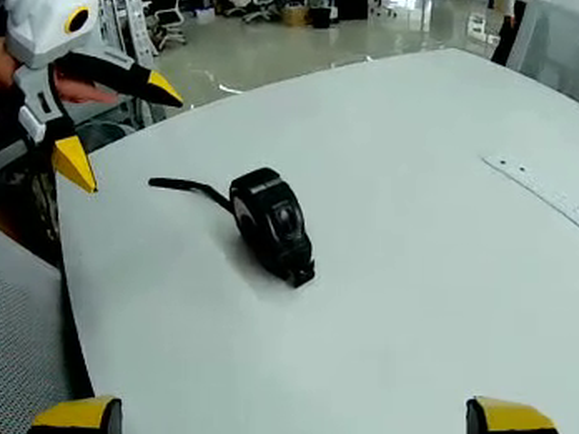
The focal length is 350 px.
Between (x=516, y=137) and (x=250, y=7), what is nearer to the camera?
(x=516, y=137)

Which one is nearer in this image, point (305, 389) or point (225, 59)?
point (305, 389)

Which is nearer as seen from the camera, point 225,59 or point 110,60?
point 110,60

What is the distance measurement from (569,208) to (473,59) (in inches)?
27.14

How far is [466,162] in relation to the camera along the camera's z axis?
46.4 centimetres

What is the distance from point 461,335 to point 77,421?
0.29 m

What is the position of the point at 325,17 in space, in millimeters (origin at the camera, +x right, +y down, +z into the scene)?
(491, -2728, 4264)

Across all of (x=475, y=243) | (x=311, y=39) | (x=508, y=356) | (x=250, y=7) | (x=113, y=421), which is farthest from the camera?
(x=250, y=7)

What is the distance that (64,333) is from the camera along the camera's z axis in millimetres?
304

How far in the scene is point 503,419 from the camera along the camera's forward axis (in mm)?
81

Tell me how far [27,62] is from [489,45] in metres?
4.86

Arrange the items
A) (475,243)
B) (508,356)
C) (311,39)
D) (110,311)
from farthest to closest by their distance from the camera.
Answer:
(311,39), (475,243), (110,311), (508,356)

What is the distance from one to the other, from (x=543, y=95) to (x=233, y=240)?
83.7 cm

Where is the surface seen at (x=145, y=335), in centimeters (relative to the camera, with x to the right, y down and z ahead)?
(-13.2, 10.7, 29.2)

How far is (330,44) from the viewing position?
11.885 ft

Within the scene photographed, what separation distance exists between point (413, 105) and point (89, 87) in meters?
0.54

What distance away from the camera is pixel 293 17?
170.55 inches

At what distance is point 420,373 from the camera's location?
0.821ft

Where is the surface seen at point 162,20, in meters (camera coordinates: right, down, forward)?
(-1.698, -2.687, 4.048)

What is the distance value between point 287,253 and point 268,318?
6.0 centimetres

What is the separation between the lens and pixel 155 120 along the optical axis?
1048 millimetres

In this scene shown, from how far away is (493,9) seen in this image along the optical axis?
4552 mm

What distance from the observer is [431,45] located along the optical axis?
3.54m
